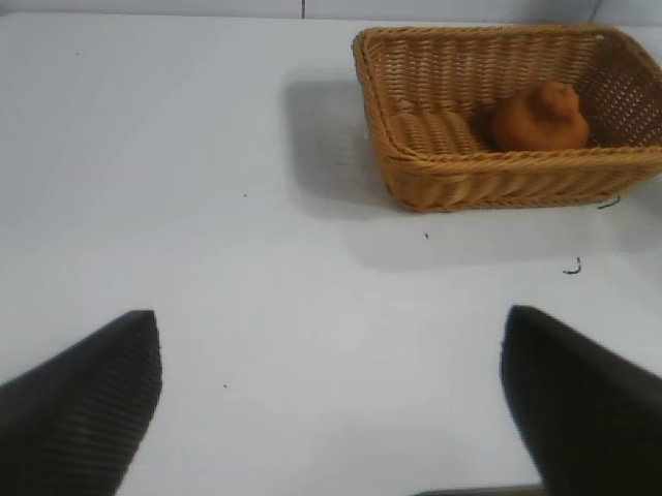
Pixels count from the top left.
Point to the orange, then give the depth in centimeters.
(540, 118), 47.5 cm
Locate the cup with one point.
I can't tell, because I don't see any cup.
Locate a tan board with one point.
The camera can't see the tan board from here.
